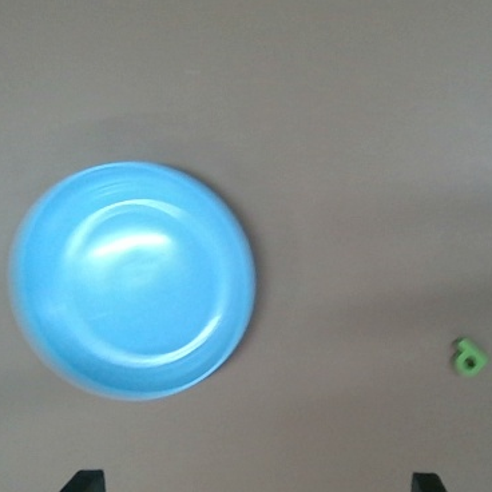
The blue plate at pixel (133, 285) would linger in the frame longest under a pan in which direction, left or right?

left

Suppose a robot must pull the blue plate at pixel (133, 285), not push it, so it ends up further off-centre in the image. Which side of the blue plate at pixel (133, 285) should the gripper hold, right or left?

left

